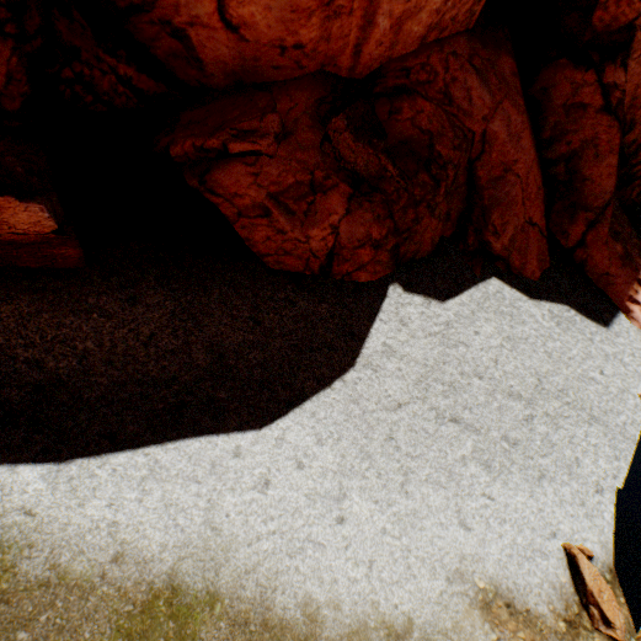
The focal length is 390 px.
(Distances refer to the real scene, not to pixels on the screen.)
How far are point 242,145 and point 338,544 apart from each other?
8.65m

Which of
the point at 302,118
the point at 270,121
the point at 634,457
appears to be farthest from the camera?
the point at 634,457

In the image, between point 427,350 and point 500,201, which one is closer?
point 427,350

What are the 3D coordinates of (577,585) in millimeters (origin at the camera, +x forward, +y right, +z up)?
(8146, 5227, -5350)

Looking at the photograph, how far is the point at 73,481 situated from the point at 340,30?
12.4 metres

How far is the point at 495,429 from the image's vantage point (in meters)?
9.48

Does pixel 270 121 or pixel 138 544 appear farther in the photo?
pixel 270 121

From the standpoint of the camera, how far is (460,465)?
28.5 ft

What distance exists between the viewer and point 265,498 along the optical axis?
23.5 feet

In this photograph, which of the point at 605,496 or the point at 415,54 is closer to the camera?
the point at 605,496

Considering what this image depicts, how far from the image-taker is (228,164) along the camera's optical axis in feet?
31.4

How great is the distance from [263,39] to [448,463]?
12.1m

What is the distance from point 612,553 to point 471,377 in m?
4.86

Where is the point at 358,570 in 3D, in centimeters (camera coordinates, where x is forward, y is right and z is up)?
(689, 66, -423)

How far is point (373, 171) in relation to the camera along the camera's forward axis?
1012cm

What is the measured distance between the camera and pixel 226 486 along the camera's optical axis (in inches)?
283

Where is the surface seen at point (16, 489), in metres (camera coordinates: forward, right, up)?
(6.56, -4.87, -2.69)

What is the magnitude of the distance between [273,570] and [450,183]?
10210 mm

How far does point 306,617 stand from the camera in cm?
631

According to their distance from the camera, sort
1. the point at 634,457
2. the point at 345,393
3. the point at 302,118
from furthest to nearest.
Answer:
the point at 634,457, the point at 302,118, the point at 345,393

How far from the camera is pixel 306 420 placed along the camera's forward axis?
27.2ft

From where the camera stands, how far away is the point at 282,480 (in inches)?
294

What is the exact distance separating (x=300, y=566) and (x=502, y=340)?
768cm
